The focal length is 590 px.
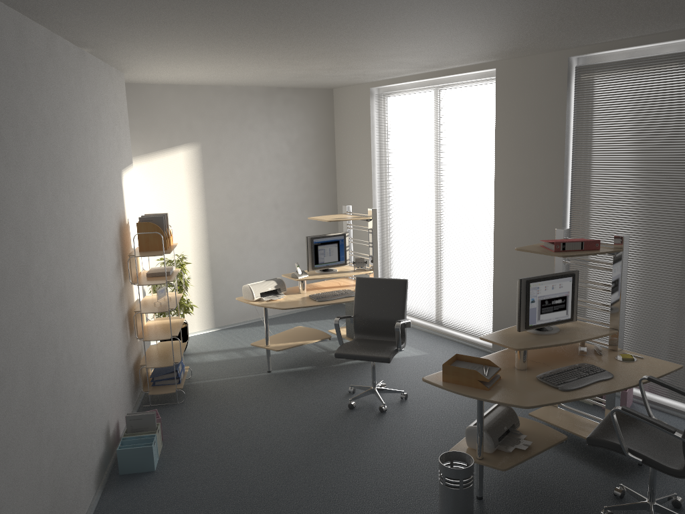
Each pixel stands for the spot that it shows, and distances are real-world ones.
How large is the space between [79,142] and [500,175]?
386cm

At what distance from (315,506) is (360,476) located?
1.44 feet

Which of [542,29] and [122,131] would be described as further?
[122,131]

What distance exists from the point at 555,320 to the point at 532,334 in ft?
0.66

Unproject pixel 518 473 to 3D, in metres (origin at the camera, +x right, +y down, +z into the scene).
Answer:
(1.20, 1.48, 4.05)

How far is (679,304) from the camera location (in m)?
4.74

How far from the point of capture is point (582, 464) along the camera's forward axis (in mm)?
4134

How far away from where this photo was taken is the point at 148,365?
527 centimetres

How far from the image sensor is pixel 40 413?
3.08 m

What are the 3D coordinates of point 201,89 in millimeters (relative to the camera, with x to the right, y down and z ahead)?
(-1659, -1974, 6988)

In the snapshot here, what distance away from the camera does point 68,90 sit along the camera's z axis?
3911 millimetres

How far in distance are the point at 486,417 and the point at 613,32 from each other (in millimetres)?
2946

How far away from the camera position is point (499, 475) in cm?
404

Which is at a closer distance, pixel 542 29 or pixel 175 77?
pixel 542 29

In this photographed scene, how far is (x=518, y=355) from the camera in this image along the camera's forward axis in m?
3.94

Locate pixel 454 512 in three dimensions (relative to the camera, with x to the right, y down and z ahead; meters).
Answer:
(0.66, 1.52, 3.52)

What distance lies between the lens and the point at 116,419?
4.60m

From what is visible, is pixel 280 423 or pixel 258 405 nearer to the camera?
pixel 280 423

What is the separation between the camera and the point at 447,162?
6760 millimetres

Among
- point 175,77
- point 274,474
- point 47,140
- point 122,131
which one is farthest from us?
point 175,77

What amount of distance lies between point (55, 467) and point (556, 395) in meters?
2.88

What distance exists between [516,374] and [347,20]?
249cm

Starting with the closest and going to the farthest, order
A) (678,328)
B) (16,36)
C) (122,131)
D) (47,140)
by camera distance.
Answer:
(16,36)
(47,140)
(678,328)
(122,131)
